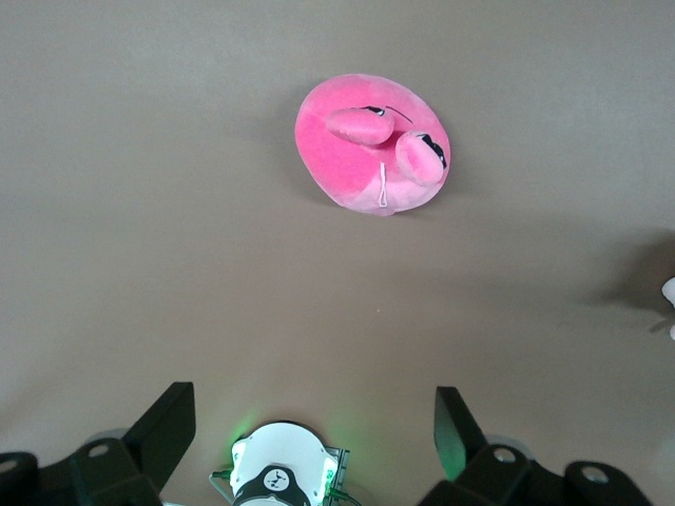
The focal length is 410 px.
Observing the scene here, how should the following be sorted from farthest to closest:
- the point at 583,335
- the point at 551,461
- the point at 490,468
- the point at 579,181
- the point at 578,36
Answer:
the point at 551,461 > the point at 583,335 > the point at 579,181 > the point at 578,36 > the point at 490,468

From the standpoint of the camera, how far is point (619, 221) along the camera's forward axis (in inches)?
21.85

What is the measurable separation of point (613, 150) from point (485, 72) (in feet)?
0.648

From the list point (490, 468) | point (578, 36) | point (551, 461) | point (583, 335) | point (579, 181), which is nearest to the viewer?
point (490, 468)

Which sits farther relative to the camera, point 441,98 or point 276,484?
point 276,484

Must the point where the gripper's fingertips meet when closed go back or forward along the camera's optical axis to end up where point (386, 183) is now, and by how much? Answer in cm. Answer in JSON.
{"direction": "forward", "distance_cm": 26.9}

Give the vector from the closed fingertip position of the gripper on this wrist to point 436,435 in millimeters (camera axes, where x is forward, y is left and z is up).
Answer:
(-14, -46, -4)

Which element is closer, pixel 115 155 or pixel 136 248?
pixel 115 155

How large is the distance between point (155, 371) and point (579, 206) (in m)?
0.697

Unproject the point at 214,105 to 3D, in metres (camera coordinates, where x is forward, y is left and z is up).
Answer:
(0.546, 0.169, 0.203)

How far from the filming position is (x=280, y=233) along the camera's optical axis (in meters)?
0.591

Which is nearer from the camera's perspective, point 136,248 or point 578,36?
point 578,36

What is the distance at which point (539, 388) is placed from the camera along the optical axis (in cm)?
63.7

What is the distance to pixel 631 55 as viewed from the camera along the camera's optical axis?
1.626 ft

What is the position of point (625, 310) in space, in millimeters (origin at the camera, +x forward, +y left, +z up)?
(591, -417, -77)

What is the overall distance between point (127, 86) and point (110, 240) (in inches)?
8.82

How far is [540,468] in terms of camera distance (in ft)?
0.370

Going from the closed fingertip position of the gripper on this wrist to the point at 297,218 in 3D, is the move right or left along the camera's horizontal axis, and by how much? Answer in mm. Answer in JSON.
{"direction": "left", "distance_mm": 50}

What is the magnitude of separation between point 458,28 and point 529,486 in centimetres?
53.3

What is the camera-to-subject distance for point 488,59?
0.507 metres

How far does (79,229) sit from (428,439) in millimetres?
646

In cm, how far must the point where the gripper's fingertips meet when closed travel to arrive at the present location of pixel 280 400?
55.0

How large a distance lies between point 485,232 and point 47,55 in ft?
2.101

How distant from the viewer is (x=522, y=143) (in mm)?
534

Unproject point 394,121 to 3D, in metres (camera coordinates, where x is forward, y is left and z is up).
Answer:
(0.404, -0.054, 0.135)

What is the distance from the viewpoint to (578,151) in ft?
1.745

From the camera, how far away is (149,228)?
0.603 metres
